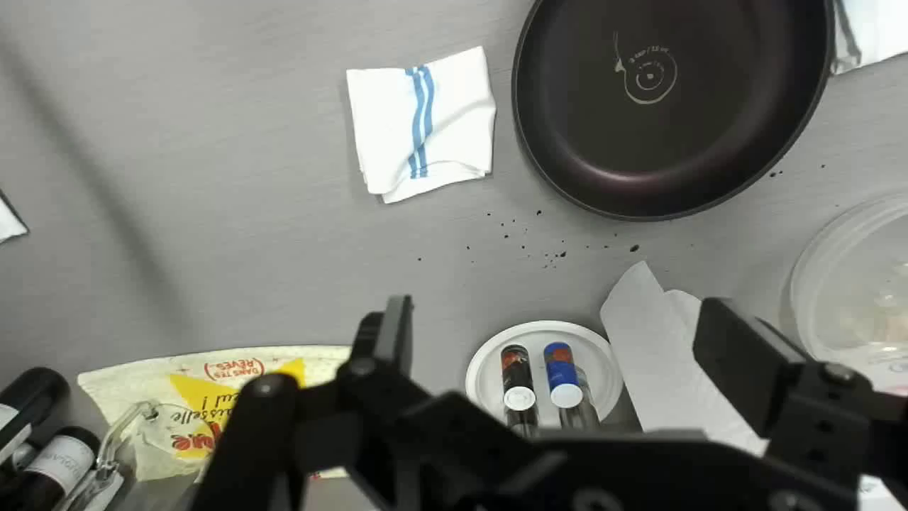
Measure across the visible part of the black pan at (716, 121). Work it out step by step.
Actual size ≈ 30.3 cm
Opposite edges: (514, 110), (814, 110)
Size in pixels = 814 - 514 = 300 px
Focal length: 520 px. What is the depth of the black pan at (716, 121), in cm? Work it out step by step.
Distance from the camera = focal length · actual size / size in pixels = 520 · 30.3 / 300 = 52.5 cm
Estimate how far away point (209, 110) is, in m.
0.622
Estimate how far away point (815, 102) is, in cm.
52.7
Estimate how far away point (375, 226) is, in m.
0.680
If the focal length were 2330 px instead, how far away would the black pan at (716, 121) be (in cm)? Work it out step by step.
Distance from the camera = focal length · actual size / size in pixels = 2330 · 30.3 / 300 = 235.3 cm
